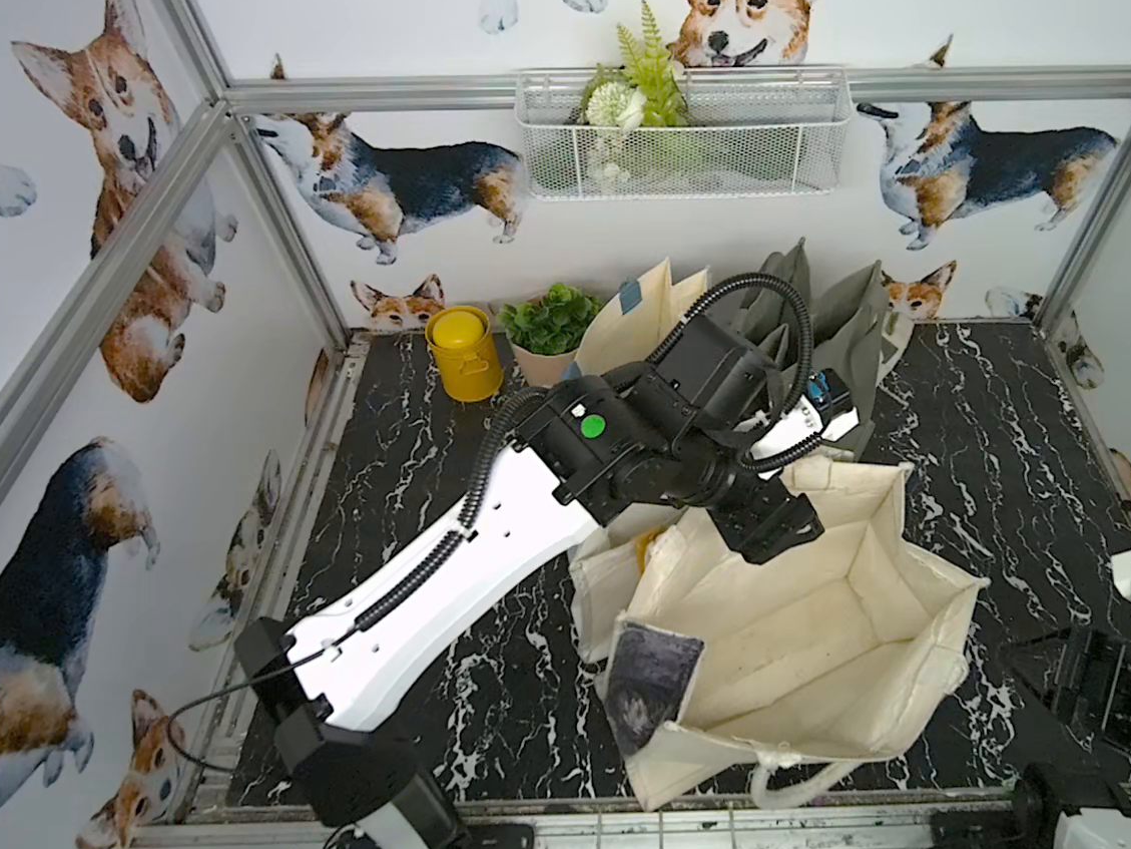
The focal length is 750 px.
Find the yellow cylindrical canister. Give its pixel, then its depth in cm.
(468, 361), 108.1 cm
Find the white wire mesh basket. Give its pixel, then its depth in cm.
(669, 140), 86.8 cm
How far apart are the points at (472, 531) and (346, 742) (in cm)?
12.9
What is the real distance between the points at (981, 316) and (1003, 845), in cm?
81.9
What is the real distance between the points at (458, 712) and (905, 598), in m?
0.513
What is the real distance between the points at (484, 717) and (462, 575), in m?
0.511
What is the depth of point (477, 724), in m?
0.850
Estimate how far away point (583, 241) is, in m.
1.143
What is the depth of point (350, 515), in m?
1.019
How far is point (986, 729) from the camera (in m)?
0.840
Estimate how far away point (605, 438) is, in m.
0.442
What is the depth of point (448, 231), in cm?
112.1
